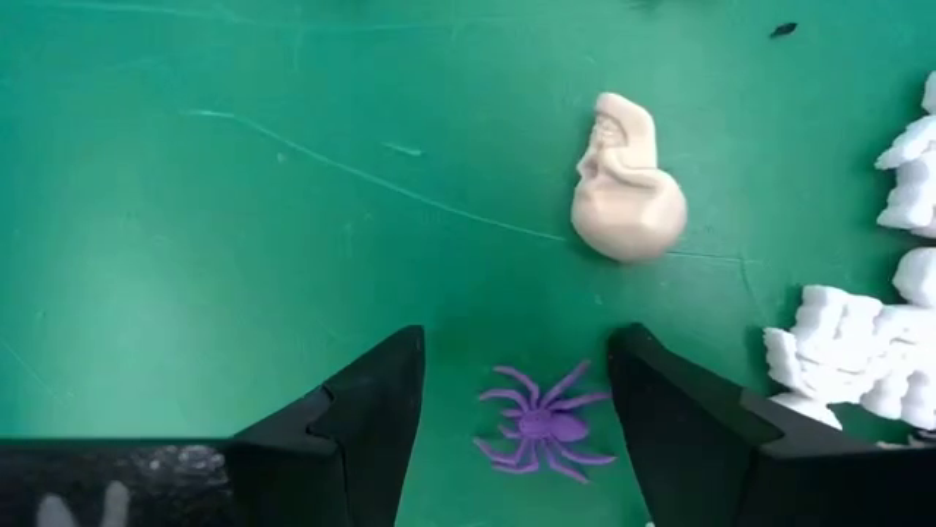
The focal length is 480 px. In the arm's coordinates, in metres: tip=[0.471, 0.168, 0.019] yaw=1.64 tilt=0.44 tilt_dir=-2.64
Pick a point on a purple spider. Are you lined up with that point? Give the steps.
Purple spider: at (550, 426)
Going straight down, the gripper lands at: (515, 345)
Gap right in the picture: about 0.008 m
Gap up in the picture: about -0.017 m
Picture right, in the arm's axes = (cos(yaw), sin(yaw)) = (cos(1.64), sin(1.64)) = (-0.069, 0.998)
Picture up, in the arm's axes = (-sin(yaw), cos(yaw)) = (-0.998, -0.069)
Move = gap right * picture right + gap up * picture up = 0.008 * (-0.069, 0.998) + (-0.017) * (-0.998, -0.069) = (0.016, 0.009) m
Target = tip + move = (0.471, 0.168) + (0.016, 0.009) = (0.487, 0.177) m
Length of the move = sqrt(0.016^2 + 0.009^2) = 0.018 m
Lined up (within 0.02 m)? 0.018 < 0.02, so yes
